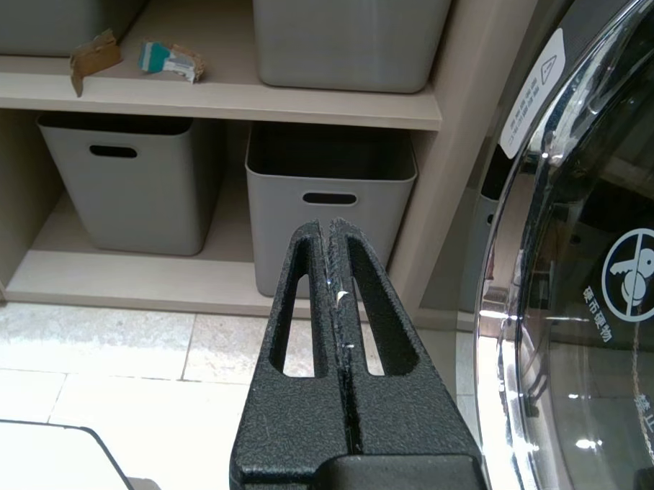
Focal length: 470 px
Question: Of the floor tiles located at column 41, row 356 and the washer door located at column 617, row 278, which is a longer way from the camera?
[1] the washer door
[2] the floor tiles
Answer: 2

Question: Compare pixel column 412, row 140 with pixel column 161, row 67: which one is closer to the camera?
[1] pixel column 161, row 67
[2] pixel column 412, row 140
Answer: 1

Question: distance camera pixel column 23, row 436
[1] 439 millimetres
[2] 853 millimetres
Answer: 1

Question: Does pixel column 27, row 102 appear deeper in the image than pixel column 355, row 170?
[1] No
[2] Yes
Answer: 1

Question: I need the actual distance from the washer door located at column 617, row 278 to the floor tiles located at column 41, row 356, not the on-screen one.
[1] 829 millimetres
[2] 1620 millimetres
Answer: 1

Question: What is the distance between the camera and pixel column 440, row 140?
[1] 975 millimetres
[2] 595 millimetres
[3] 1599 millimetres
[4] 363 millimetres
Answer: 2

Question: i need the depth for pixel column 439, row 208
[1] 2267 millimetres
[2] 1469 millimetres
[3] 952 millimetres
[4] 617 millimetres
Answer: 4

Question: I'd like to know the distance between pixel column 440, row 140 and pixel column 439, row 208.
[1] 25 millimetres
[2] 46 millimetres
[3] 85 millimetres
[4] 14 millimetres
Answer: 3

